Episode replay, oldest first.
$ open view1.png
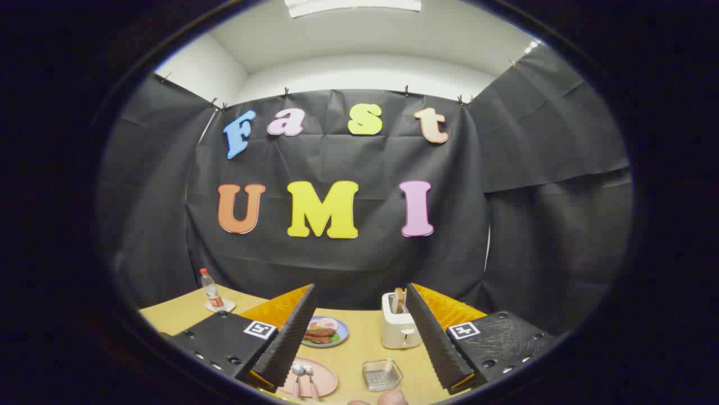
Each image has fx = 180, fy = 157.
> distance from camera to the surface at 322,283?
~30.1 inches
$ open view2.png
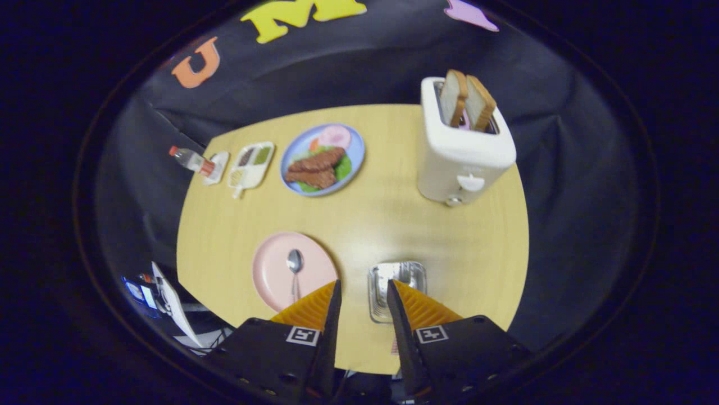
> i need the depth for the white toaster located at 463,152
~6.6 inches
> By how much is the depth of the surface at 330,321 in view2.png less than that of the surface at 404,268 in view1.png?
27.7 inches
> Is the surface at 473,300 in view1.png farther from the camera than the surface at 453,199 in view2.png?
Yes
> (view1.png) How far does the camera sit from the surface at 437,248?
~31.1 inches
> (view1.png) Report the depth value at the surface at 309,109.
~36.5 inches
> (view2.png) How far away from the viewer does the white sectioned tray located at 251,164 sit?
~16.2 inches
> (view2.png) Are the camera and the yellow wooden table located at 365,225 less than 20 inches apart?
Yes
